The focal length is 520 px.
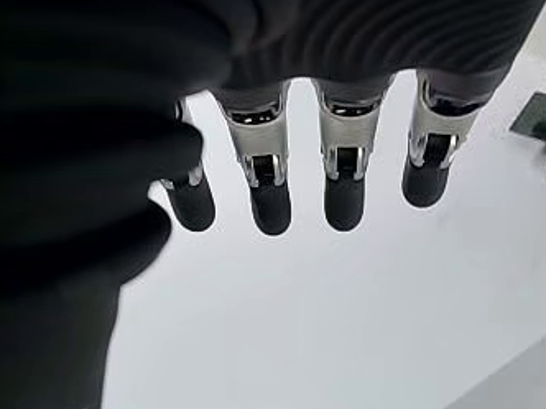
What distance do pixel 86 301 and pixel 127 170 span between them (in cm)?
1.4

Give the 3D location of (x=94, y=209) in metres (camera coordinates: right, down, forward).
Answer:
(-0.018, 0.001, 0.055)

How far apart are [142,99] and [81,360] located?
2.9 centimetres

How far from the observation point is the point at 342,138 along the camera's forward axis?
149 millimetres

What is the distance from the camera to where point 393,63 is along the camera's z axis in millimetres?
87

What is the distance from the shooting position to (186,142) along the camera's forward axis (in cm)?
6.5

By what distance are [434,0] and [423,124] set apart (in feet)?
0.205

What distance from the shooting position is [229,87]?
0.307 ft

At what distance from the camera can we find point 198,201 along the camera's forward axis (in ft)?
0.526

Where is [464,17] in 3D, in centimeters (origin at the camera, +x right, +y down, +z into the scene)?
(2.7, -2.6, 7.9)

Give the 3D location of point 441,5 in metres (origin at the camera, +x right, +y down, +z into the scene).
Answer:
(0.023, -0.027, 0.077)

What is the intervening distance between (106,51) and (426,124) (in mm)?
99

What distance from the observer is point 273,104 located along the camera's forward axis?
0.445 ft

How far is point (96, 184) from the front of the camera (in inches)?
2.11

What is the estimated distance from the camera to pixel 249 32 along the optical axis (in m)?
0.066

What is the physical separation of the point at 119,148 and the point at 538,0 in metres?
0.062

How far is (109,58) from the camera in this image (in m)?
0.052
